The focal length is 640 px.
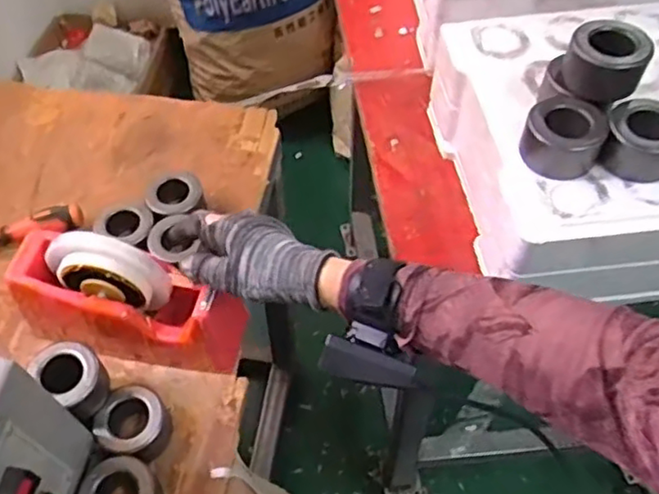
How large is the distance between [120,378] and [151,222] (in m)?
0.160

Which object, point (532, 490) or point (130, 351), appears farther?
point (532, 490)

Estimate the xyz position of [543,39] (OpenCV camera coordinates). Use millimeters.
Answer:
(207, -200, 643)

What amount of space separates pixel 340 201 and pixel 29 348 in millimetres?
1096

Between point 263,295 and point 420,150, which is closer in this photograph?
point 263,295

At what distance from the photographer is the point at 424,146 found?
0.715 metres

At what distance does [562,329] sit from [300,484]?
90.4 cm

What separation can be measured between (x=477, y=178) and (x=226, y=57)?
3.231 ft

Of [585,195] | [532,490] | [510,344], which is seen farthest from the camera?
[532,490]

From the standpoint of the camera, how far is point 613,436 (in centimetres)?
36.7

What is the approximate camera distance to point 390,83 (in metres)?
0.781

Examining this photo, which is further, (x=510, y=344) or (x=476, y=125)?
(x=476, y=125)

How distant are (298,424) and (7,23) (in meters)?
1.146

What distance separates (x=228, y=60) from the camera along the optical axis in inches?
57.50

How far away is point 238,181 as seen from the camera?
72.8 centimetres

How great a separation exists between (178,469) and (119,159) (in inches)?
14.92

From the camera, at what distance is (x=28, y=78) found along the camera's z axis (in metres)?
1.520

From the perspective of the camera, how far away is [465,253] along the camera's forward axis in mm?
628

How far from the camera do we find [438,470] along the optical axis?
114.2 centimetres

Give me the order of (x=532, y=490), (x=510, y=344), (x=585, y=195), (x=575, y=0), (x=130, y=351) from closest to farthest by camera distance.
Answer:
(x=510, y=344) → (x=585, y=195) → (x=130, y=351) → (x=575, y=0) → (x=532, y=490)

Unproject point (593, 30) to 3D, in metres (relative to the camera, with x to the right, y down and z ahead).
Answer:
(0.211, -0.173, 0.536)

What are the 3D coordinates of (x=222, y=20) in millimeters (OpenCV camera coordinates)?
(-233, -488, 1402)

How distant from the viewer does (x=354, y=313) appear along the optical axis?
0.461 metres
